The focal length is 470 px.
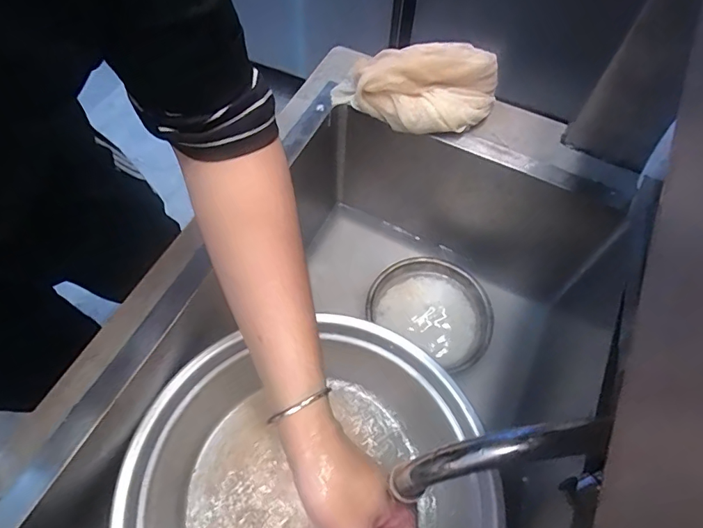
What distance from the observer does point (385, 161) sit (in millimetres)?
728

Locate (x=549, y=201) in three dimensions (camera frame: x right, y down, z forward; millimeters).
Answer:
(306, -96, 720)

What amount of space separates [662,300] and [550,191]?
0.675 m

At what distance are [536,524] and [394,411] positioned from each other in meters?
0.241

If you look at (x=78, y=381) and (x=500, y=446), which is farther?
(x=78, y=381)

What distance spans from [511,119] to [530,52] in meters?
0.847

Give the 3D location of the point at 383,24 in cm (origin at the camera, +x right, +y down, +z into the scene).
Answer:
(9.2, -69.8, 135.6)

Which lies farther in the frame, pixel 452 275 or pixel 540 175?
pixel 452 275

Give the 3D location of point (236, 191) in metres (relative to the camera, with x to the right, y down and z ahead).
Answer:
(-0.092, -0.058, 0.370)

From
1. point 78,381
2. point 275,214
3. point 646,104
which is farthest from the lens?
point 646,104

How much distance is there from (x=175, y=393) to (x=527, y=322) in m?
0.582

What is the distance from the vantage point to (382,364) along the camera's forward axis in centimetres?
76.4

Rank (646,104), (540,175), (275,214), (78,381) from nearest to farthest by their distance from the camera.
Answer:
1. (275,214)
2. (78,381)
3. (646,104)
4. (540,175)

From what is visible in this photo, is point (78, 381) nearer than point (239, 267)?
No

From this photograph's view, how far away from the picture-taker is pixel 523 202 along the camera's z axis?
0.762m

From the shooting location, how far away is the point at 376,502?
33.1cm

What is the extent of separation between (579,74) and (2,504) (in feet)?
4.867

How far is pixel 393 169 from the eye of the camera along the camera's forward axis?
726 millimetres

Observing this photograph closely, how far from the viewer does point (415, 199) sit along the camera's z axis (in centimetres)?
90.1

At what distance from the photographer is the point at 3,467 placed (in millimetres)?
433

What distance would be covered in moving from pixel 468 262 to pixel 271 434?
468 mm

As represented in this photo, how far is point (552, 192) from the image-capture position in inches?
27.85

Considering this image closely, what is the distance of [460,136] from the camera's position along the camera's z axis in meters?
0.655
